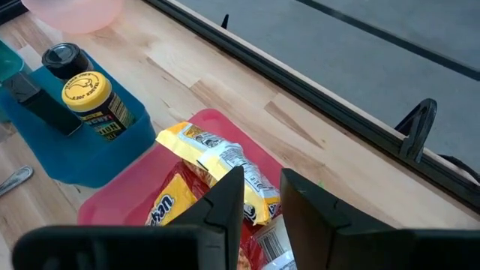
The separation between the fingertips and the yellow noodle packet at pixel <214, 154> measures 101mm.
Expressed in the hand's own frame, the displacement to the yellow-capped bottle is 168mm left, 4mm up and 156mm forward.
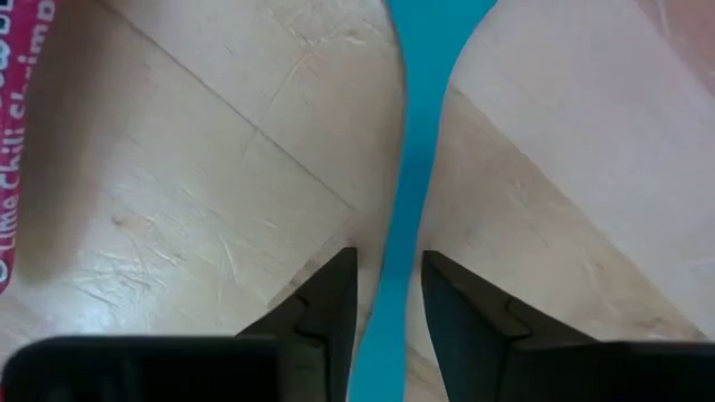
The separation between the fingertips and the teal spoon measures 67mm.
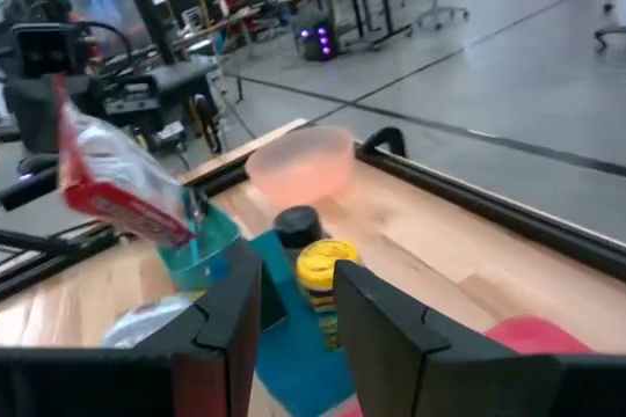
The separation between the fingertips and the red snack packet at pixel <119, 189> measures 172mm.
